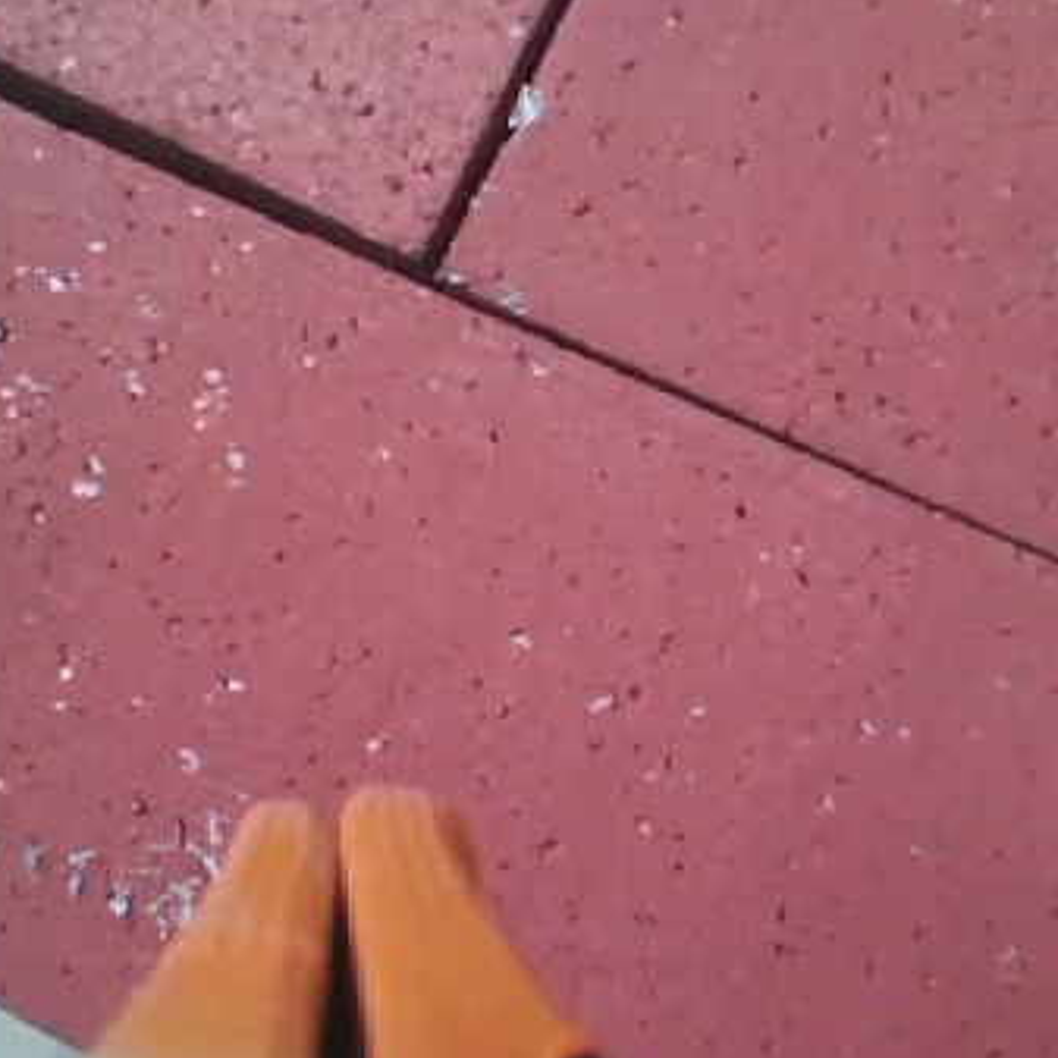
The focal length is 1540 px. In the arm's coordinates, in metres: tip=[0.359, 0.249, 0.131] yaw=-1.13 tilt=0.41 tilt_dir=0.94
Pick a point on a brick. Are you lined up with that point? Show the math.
Brick: at (26, 513)
Going straight down, the gripper lands at: (480, 734)
Gap right in the picture ≈ -0.067 m
Gap up in the picture ≈ 0.029 m
Picture right, in the arm's axes = (cos(yaw), sin(yaw)) = (cos(-1.13), sin(-1.13)) = (0.427, -0.904)
Picture up, in the arm's axes = (-sin(yaw), cos(yaw)) = (0.904, 0.427)
Move = gap right × picture right + gap up × picture up = -0.067 × (0.427, -0.904) + 0.029 × (0.904, 0.427) = (-0.002, 0.073) m
Target = tip + move = (0.359, 0.249) + (-0.002, 0.073) = (0.357, 0.322) m
Distance to move = √((-0.002)² + 0.073²) = 0.073 m
Lined up (within 0.02 m)? 0.073 ≥ 0.02, so no
